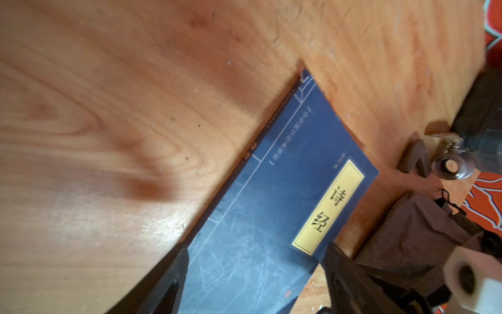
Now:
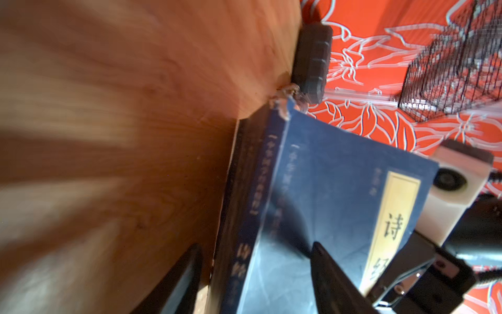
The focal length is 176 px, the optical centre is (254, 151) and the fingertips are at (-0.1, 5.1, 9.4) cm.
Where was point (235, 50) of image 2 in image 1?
[385, 85]
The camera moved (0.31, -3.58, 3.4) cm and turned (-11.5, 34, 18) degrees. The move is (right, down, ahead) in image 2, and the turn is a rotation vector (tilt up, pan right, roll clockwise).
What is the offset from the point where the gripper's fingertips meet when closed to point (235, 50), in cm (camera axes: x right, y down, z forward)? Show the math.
Match in image 1: (385, 85)
Lens distortion: small, but non-square pixels can throw off triangulation
Depth by eye ≈ 16.9 cm
Right of the camera ≈ -1.8 cm
Down from the camera ≈ -9.0 cm
Offset = (right, down, depth) − fingertips = (-1.8, -9.0, 16.9) − (-0.1, 5.1, 9.4) = (-1.7, -14.1, 7.5) cm
Between the fingers? no
